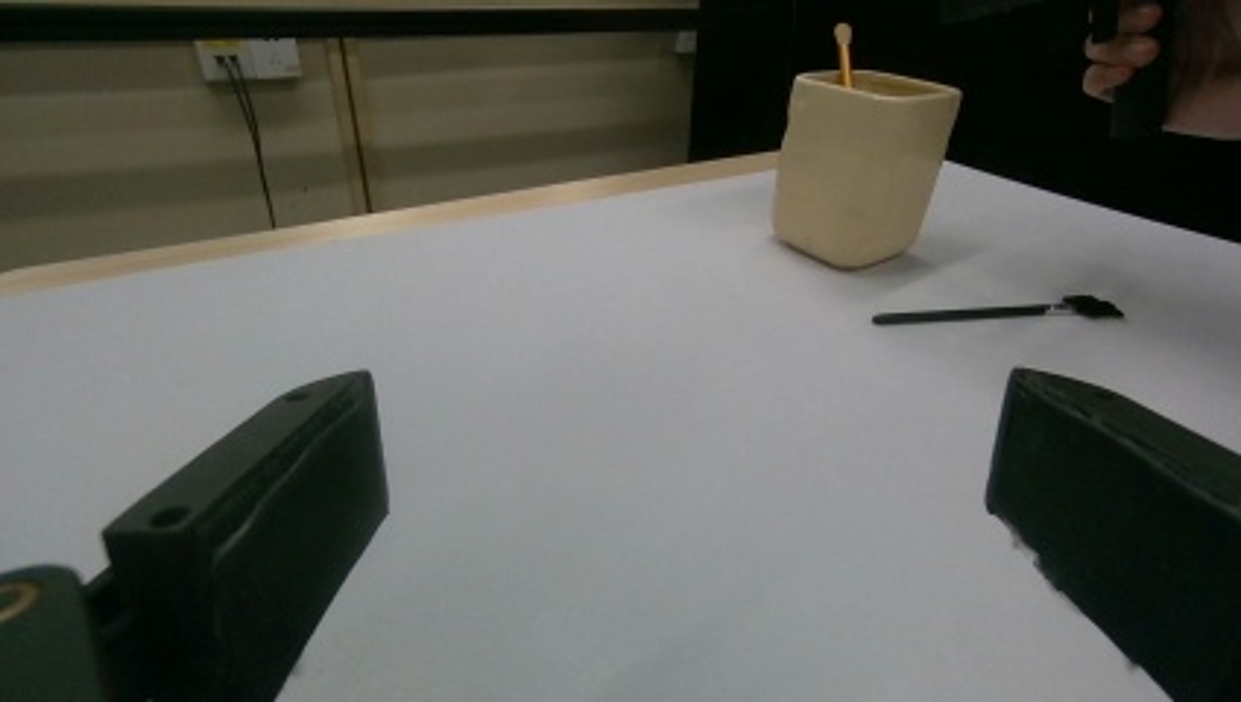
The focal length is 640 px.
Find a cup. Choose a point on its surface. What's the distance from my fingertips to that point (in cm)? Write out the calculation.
Where the fingertips would meet: pixel (679, 388), depth ≈ 11.2 cm
Cup: pixel (867, 133), depth ≈ 36.7 cm
Ahead = object depth - fingertip depth = 36.7 - 11.2 = 25.5 cm
Right of the fingertips ≈ 13.4 cm
Down from the fingertips ≈ -13.4 cm
Straight-line distance = √(ahead² + right² + down²) = √(25.5² + 13.4² + (-13.4)²) = 31.8 cm
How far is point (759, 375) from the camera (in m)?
0.309
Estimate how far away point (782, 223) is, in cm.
43.4
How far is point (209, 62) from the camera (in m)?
1.161
